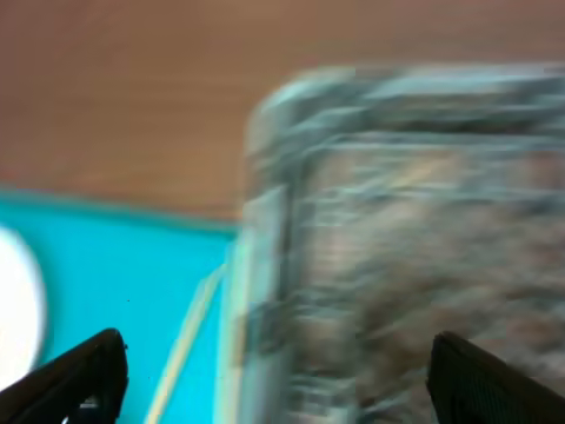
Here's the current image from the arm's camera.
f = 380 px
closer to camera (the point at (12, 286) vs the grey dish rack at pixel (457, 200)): The grey dish rack at pixel (457, 200)
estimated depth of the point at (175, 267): 34 centimeters
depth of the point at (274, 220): 21 centimeters
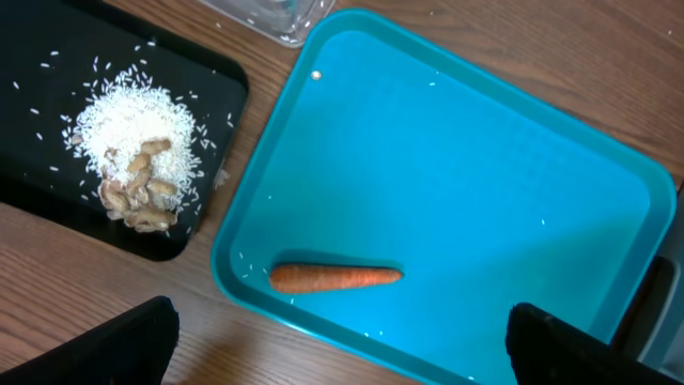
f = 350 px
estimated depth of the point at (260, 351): 35 centimeters
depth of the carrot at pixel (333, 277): 33 centimeters
